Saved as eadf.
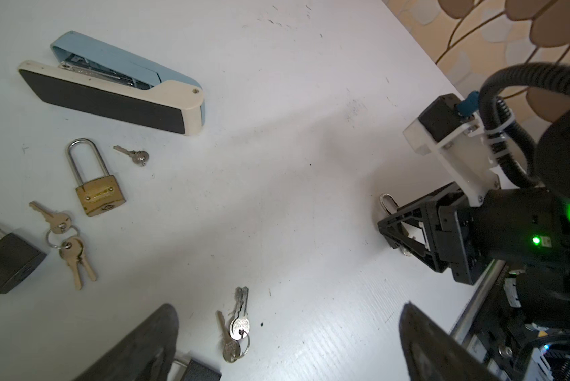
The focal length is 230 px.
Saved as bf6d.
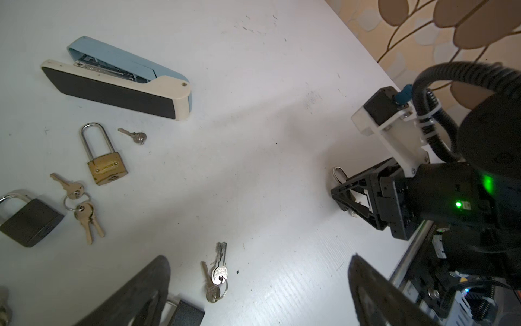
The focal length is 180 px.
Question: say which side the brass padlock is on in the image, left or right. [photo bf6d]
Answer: left

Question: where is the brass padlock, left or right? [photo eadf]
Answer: left

